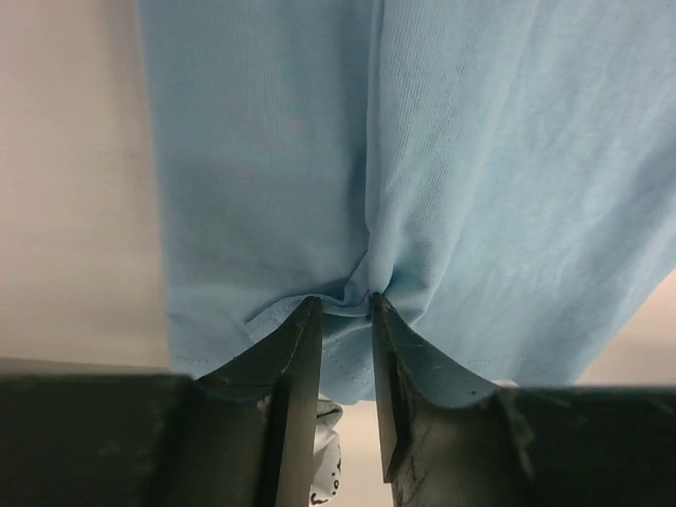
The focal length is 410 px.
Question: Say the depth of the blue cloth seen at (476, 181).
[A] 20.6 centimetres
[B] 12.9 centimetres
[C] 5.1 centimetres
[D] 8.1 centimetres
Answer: B

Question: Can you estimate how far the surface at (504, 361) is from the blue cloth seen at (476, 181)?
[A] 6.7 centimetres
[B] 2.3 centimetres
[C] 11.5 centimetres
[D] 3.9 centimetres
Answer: C

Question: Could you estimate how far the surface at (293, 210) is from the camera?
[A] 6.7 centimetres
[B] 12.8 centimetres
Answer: B

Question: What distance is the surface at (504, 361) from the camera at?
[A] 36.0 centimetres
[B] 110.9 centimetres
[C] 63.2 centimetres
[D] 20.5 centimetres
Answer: D

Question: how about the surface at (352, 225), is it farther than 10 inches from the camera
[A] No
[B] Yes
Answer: A

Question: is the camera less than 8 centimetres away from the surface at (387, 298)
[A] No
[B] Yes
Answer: A

